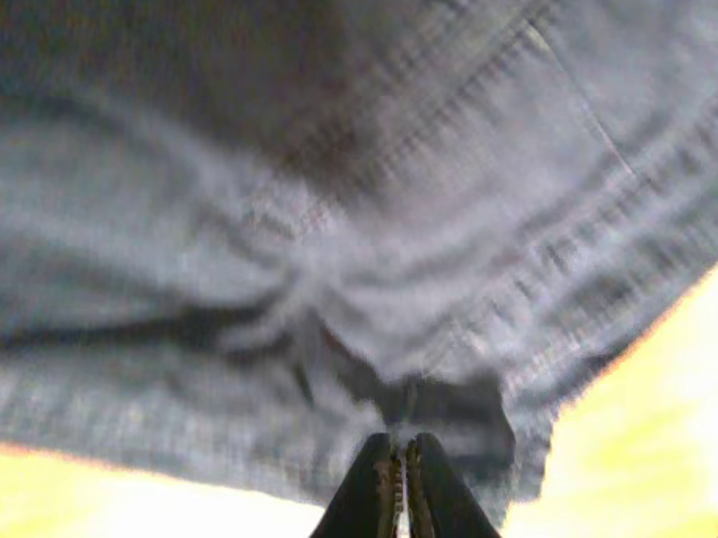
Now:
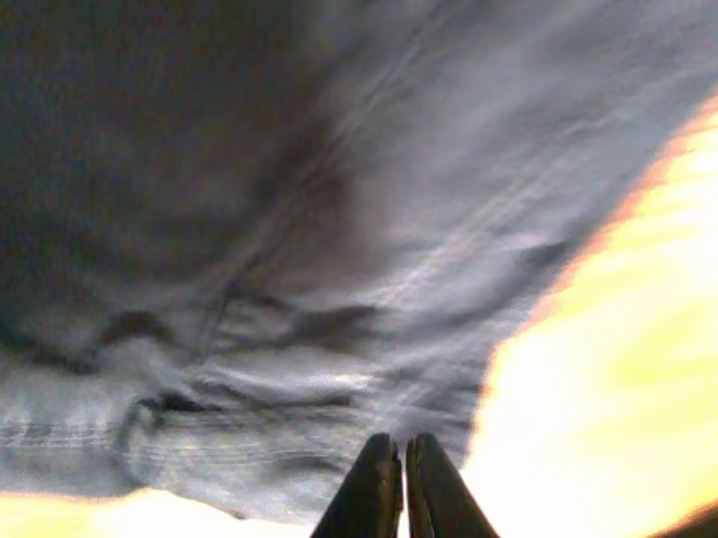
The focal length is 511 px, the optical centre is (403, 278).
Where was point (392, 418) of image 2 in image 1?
hidden
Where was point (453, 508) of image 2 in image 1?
on the gripper
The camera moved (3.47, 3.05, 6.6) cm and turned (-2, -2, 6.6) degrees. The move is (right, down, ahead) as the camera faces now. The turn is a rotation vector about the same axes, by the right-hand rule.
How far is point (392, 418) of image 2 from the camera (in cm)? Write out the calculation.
Same point in image 1: hidden, so can't triangulate
Depth by eye ≈ 15.9 cm
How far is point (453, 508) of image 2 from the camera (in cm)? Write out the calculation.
Same point in image 1: it moves with the camera, so can't triangulate
Depth by eye ≈ 6.6 cm
